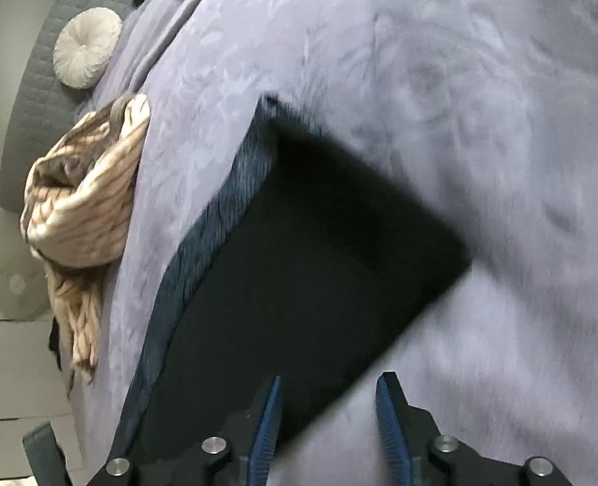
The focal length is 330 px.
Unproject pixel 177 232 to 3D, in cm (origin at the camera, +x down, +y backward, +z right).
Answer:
(-1.1, -25.9, -9.9)

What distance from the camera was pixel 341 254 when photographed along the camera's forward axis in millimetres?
139

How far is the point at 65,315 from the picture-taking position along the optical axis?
69.5 cm

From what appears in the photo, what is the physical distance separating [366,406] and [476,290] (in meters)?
0.062

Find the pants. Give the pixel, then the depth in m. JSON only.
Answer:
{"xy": [304, 277], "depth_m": 0.151}

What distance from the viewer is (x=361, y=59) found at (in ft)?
0.498

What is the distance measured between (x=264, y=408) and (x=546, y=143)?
129 millimetres

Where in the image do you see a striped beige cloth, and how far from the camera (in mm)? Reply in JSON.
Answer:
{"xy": [86, 202], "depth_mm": 329}

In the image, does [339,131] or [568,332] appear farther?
[339,131]

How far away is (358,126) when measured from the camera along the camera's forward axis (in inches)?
5.81

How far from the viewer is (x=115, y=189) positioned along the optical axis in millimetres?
360

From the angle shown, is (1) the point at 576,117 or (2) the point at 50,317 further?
(2) the point at 50,317

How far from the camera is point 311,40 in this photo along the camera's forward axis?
18.3 centimetres

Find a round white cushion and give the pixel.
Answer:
(87, 48)

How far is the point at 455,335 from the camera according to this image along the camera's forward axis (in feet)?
0.328

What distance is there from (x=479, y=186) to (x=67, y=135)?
705 millimetres

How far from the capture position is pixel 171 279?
9.28 inches

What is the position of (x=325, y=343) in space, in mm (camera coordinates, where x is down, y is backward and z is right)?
(43, -136, 11)

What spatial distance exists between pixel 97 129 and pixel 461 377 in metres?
0.674

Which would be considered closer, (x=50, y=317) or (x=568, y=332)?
(x=568, y=332)
